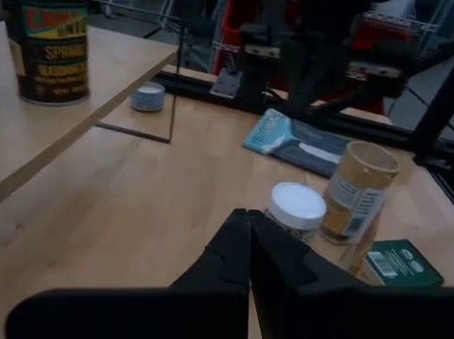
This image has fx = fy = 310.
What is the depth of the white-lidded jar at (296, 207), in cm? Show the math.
Actual size ≈ 4.4 cm
Edges: (271, 192), (320, 223)
Size in pixels = √((320 - 271)² + (223 - 192)²) = 58 px
Depth = focal length × actual size / size in pixels = 310 × 4.4 / 58 = 23.5 cm
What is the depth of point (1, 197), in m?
0.149
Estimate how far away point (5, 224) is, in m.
0.300
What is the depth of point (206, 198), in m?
0.389
